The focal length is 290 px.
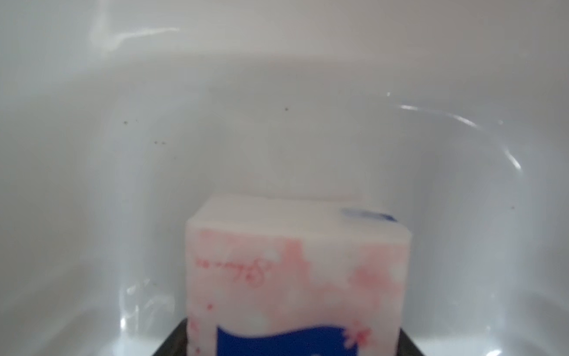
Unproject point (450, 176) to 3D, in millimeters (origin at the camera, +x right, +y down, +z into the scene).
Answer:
(51, -1, 89)

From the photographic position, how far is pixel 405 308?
0.329 feet

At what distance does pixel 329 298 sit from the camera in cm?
6.6

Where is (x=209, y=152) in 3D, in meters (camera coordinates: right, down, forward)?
(-0.022, -0.007, 0.086)

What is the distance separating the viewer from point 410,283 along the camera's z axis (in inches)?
3.87

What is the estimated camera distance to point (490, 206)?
0.091 meters

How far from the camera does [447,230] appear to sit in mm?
94

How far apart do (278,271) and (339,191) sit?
3.6cm

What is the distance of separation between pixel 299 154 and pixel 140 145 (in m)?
0.046

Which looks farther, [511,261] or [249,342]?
[511,261]

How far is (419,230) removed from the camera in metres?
0.094

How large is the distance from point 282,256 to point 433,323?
70mm

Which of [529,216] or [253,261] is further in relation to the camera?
[529,216]

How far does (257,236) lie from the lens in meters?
0.064

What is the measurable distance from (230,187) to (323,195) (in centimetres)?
2.9

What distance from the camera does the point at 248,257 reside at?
0.064 meters

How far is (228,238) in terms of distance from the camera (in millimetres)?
65

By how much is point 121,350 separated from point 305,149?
0.088 meters

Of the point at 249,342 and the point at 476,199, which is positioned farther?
the point at 476,199

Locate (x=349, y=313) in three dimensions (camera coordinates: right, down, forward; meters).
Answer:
(0.015, 0.028, 0.067)

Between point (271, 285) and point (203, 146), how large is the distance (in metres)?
0.042
